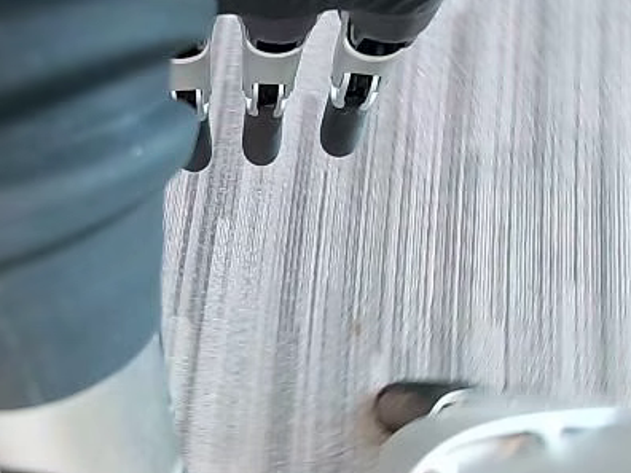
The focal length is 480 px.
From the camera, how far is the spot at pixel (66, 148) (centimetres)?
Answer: 5.0 centimeters
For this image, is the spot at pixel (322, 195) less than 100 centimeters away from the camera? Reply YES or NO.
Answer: YES
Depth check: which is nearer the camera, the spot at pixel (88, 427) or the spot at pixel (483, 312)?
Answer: The spot at pixel (88, 427)
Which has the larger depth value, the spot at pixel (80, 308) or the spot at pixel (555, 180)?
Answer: The spot at pixel (555, 180)
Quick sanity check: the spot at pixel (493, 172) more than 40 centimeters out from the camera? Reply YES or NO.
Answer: YES
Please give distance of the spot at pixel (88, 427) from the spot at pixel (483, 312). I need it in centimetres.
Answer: 54.9 centimeters
